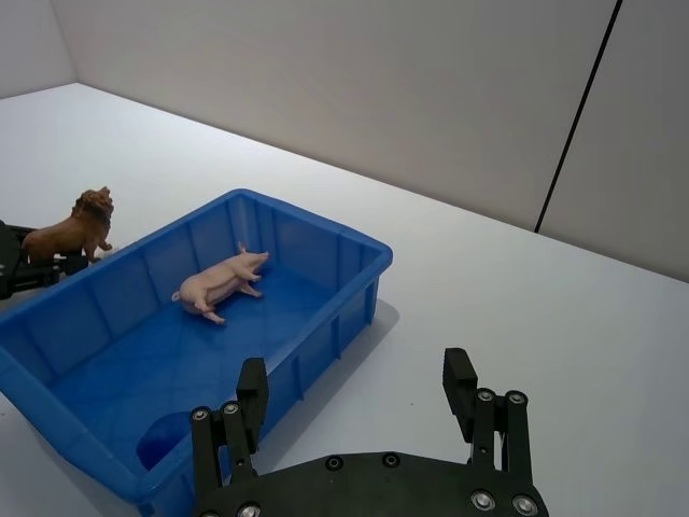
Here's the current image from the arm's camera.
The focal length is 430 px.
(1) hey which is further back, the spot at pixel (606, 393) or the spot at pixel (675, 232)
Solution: The spot at pixel (675, 232).
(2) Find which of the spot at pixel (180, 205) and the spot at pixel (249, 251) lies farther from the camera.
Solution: The spot at pixel (180, 205).
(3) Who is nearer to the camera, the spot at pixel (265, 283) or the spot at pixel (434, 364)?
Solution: The spot at pixel (434, 364).
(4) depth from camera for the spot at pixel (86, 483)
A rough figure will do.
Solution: Approximately 26 cm.
